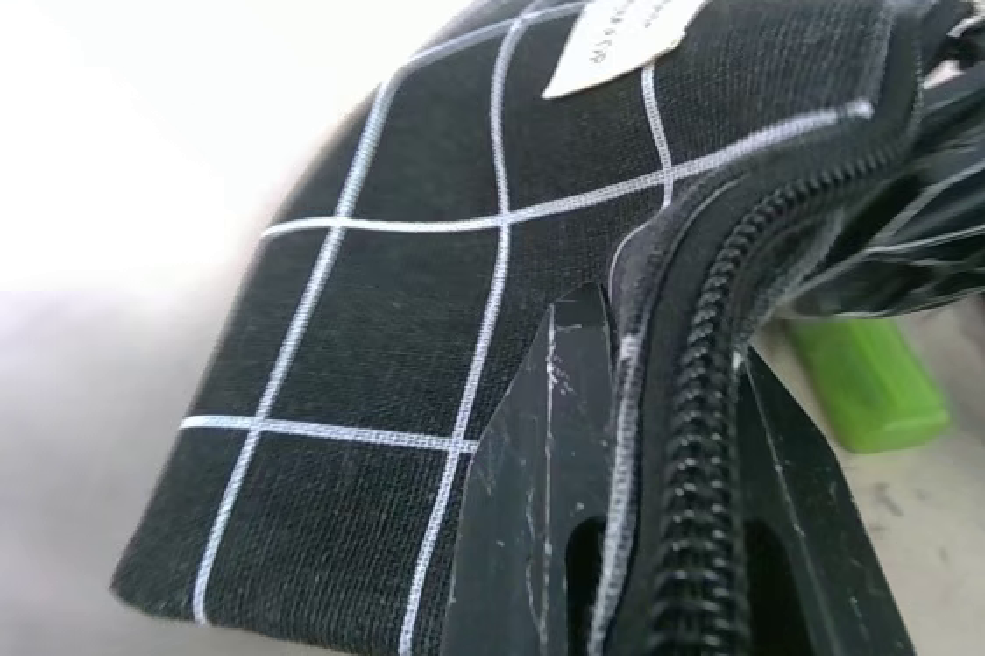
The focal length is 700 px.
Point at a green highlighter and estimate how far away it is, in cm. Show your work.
Pixel: (882, 402)
Edge pixels: (821, 400), (914, 356)
Size in the image = √((914 - 821)² + (400 - 356)²) = 103 px
True size ≈ 2.5 cm
Depth = focal length × true size / size in the image = 700 × 2.5 / 103 = 17.0 cm
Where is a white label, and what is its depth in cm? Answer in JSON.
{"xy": [637, 18], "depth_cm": 12.3}
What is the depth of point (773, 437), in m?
0.066
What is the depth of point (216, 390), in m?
0.123
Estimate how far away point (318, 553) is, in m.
0.100
